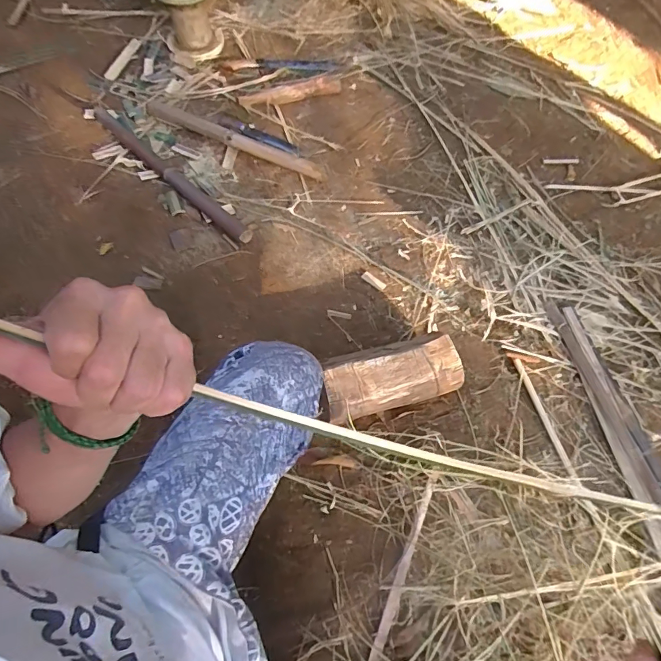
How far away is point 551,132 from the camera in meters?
1.48

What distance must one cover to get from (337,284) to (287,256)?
0.490 ft

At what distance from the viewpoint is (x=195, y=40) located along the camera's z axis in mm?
1500

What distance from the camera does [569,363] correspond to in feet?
3.41

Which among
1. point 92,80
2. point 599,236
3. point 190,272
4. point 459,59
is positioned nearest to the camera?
point 190,272

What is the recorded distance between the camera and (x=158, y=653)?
1.328 feet

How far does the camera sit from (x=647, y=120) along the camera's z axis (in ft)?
4.99

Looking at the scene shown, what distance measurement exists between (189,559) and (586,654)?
0.69 m

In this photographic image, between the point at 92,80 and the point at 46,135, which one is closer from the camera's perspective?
the point at 46,135

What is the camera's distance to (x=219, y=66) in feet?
4.96

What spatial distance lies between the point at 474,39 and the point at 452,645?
191.8cm

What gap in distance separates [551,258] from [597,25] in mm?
1345

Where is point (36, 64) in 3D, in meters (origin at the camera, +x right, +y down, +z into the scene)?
(-0.999, -0.905, 1.523)

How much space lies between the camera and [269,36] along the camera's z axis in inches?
64.73

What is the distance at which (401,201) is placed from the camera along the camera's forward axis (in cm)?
127.1

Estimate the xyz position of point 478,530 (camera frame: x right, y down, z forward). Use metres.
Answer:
(0.278, 0.376, 0.844)

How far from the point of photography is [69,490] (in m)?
0.39

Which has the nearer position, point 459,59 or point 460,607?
point 460,607

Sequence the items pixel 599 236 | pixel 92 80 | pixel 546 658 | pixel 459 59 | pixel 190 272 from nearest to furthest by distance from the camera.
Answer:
pixel 546 658, pixel 190 272, pixel 599 236, pixel 92 80, pixel 459 59

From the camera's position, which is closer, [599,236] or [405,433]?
[405,433]

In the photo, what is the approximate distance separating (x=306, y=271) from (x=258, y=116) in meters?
0.61

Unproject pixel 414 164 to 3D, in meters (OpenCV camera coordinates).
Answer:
(0.255, -0.500, 1.352)

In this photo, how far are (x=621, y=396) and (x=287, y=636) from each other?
0.85 metres
